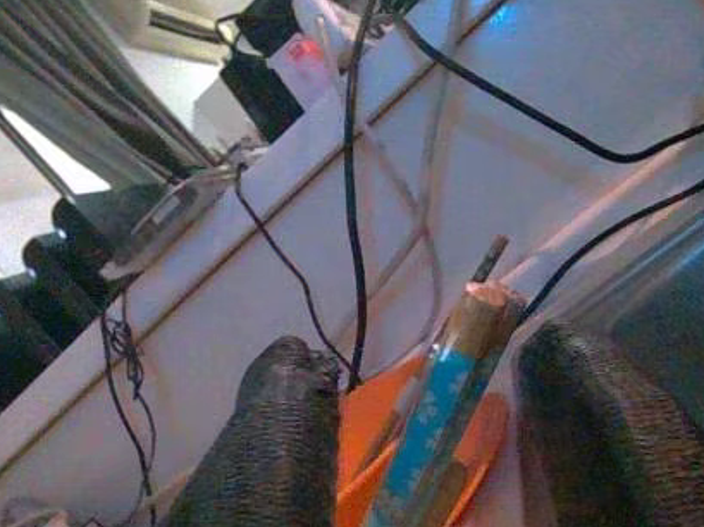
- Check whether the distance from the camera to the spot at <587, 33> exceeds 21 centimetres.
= yes
